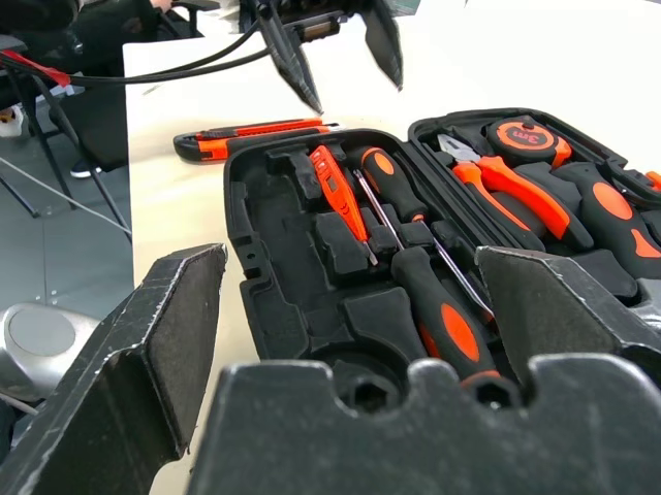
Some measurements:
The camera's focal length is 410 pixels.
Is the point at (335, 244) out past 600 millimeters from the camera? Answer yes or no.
no
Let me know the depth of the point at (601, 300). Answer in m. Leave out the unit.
0.064
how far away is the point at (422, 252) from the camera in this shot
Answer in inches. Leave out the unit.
9.5
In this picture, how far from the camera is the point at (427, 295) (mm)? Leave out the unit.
218
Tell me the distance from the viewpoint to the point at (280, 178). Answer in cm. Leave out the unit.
31.8
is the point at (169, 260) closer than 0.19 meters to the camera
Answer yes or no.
yes
